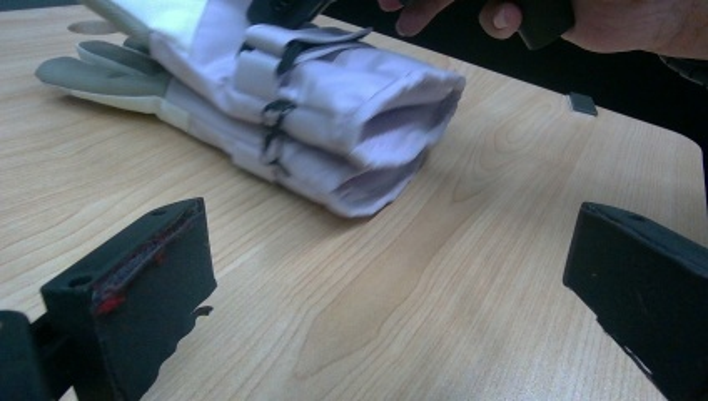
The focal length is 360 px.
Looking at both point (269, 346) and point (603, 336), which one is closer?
point (269, 346)

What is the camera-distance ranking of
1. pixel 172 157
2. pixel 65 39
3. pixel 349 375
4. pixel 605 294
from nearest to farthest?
pixel 605 294 → pixel 349 375 → pixel 172 157 → pixel 65 39

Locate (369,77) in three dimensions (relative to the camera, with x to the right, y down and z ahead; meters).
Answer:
(0.007, -0.058, 0.169)

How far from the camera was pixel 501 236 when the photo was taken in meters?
0.190

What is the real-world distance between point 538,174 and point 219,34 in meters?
0.215

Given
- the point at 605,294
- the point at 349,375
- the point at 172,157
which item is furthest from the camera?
the point at 172,157

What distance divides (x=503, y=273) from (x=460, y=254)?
2.1cm

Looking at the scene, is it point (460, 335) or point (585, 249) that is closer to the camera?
point (585, 249)

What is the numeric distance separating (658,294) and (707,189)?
26.3 centimetres

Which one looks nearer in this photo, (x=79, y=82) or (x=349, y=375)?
(x=349, y=375)

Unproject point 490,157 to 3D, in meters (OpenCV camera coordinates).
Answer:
(0.095, -0.030, 0.252)

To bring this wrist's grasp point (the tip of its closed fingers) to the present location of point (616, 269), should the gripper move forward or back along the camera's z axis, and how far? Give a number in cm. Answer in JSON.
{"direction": "back", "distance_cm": 3.6}

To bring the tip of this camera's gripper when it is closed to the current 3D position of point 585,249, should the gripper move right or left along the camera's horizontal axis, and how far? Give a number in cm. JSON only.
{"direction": "right", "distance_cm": 4.4}

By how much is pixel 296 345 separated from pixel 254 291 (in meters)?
0.029

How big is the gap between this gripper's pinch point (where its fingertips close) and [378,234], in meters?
0.071

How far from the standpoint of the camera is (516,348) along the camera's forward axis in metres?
0.140

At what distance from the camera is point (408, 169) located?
21.4 centimetres

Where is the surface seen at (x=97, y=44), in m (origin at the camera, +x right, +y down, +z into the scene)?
(-0.169, -0.103, 0.237)

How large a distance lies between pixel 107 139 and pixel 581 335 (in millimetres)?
267

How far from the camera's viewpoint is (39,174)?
0.185m

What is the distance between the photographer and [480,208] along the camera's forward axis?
20.8cm

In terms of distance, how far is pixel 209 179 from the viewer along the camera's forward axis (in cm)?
19.8

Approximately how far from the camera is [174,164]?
205mm

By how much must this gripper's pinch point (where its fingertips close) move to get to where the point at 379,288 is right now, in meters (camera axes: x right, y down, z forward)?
(0.001, 0.035, 0.044)

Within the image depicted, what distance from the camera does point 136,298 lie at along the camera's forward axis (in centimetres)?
6.2

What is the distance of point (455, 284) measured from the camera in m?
0.161

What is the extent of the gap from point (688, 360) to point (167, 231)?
97 millimetres
